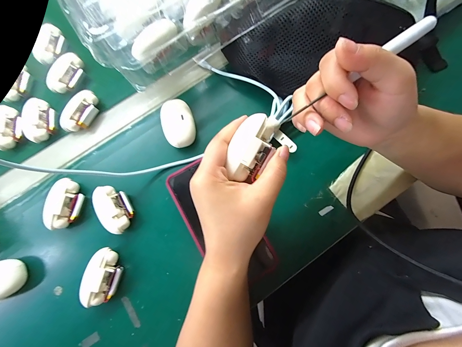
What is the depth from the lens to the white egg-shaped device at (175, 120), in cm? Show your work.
Opposite edges: (178, 98), (178, 148)
True span parallel to the image plane ≈ 7.0 cm
Apparent span = 148 − 98 = 50 px
Focal length ≈ 220 px
Depth = focal length × true span / apparent span = 220 × 7.0 / 50 = 30.8 cm
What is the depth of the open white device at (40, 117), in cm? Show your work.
Opposite edges: (37, 97), (37, 143)
True span parallel to the image plane ≈ 6.6 cm
Apparent span = 143 − 97 = 46 px
Depth = focal length × true span / apparent span = 220 × 6.6 / 46 = 31.6 cm
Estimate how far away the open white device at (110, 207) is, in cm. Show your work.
Opposite edges: (113, 187), (113, 234)
True span parallel to the image plane ≈ 6.2 cm
Apparent span = 234 − 187 = 47 px
Depth = focal length × true span / apparent span = 220 × 6.2 / 47 = 29.0 cm
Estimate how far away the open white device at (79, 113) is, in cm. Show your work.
Opposite edges: (93, 92), (65, 131)
True span parallel to the image plane ≈ 7.0 cm
Apparent span = √((93 − 65)² + (131 − 92)²) = 48 px
Depth = focal length × true span / apparent span = 220 × 7.0 / 48 = 32.1 cm
